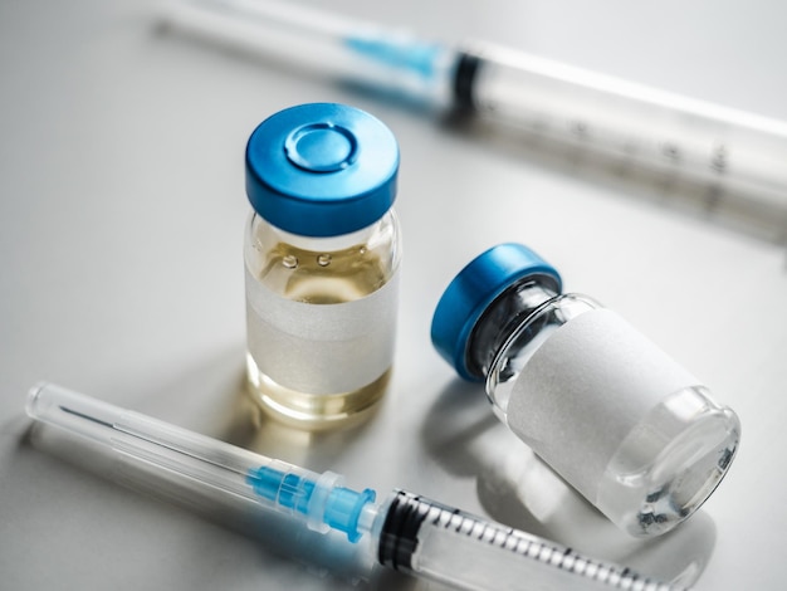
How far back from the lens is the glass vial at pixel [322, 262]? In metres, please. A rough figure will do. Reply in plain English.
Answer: The glass vial at pixel [322, 262] has a depth from the camera of 0.23 m.
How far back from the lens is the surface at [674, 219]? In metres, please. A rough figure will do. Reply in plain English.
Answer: The surface at [674, 219] has a depth from the camera of 0.28 m.
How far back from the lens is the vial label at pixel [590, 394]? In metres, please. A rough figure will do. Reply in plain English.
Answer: The vial label at pixel [590, 394] has a depth from the camera of 0.22 m.
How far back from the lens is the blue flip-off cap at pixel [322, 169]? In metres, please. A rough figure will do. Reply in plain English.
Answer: The blue flip-off cap at pixel [322, 169] has a depth from the camera of 0.21 m.
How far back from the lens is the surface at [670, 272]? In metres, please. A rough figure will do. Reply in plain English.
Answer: The surface at [670, 272] has a depth from the camera of 0.27 m.
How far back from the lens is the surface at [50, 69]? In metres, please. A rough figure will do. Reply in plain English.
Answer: The surface at [50, 69] has a depth from the camera of 0.30 m.
